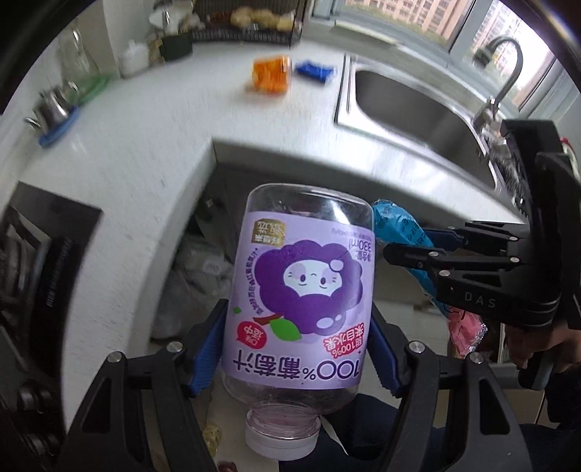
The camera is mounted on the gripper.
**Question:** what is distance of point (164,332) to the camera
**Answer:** 15.8 in.

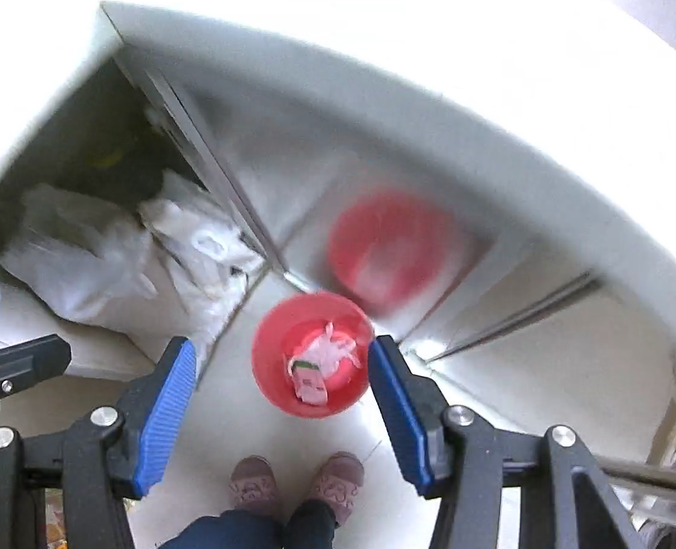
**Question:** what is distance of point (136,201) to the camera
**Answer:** 20.7 in.

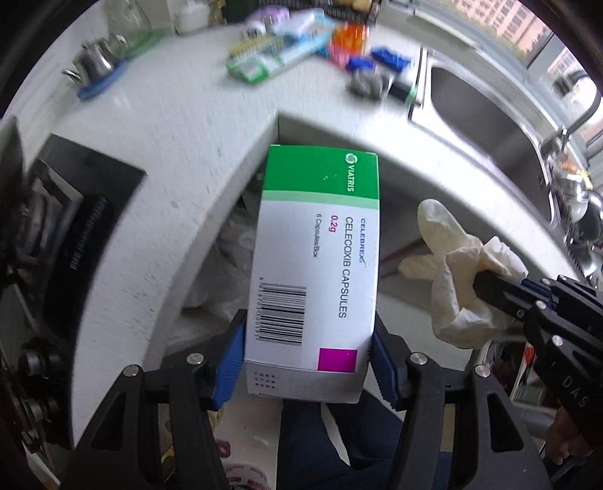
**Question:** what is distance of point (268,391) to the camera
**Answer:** 3.2 in.

